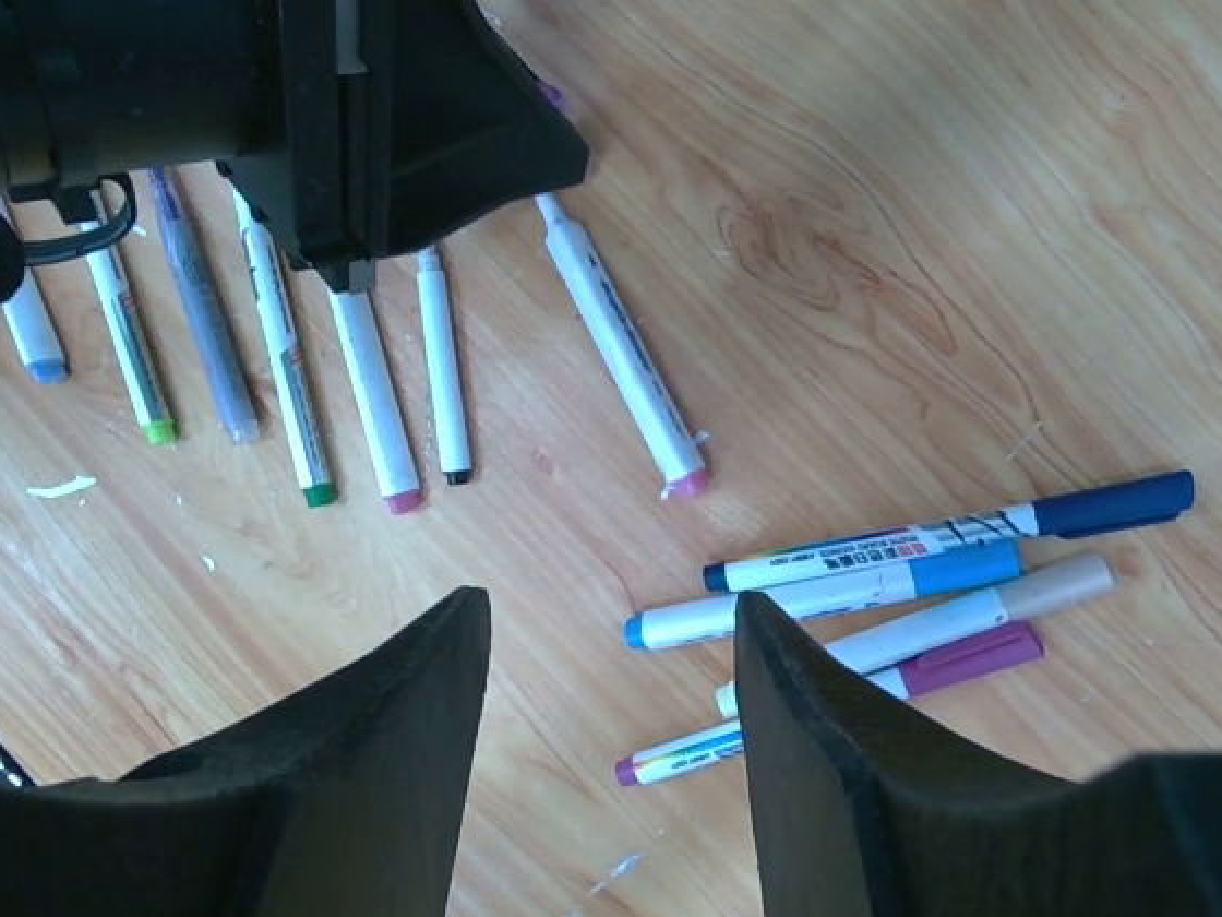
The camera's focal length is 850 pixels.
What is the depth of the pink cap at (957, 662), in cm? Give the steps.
True size ≈ 4.1 cm
Edges: (903, 681), (1038, 636)
Size in the image = √((1038 - 903)² + (681 - 636)²) = 142 px
Distance = focal length · true size / size in the image = 850 · 4.1 / 142 = 24.5 cm
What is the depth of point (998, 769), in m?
0.074
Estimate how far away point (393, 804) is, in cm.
9.4
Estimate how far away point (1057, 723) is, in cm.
26.0
